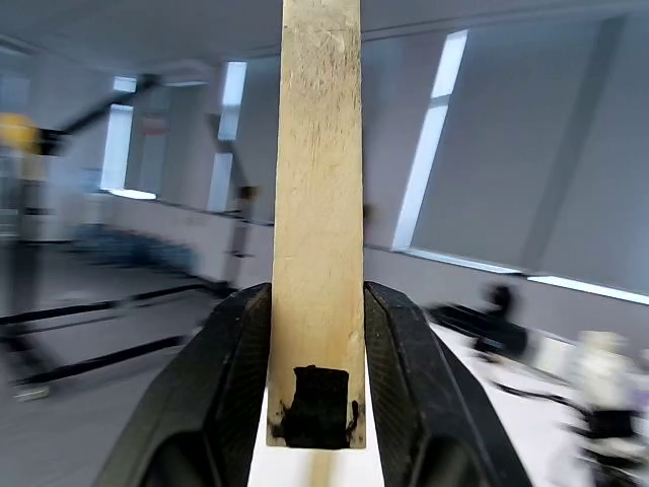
Input: Is pixel (x=280, y=331) set back farther from the camera than pixel (x=632, y=438)? Write 1 for yes and 0 for no.
Output: 0
Input: What distance is there between pixel (x=280, y=331) and pixel (x=351, y=386)? No need to be exact. Say it as you would aloud.
Output: one inch
Input: What's the depth of pixel (x=335, y=149) in this frame? No need to be exact. Say it as you would aloud.
Output: four inches
Input: What's the camera's distance to pixel (x=316, y=37)? No need to be exact. Say it as you would aloud.
Output: four inches
Input: Which of these is closer to the viewer: pixel (x=351, y=386) or pixel (x=239, y=412)?
Output: pixel (x=239, y=412)
Input: distance from camera to pixel (x=285, y=280)? No need to be exact. Say it as you would aloud.
Output: four inches
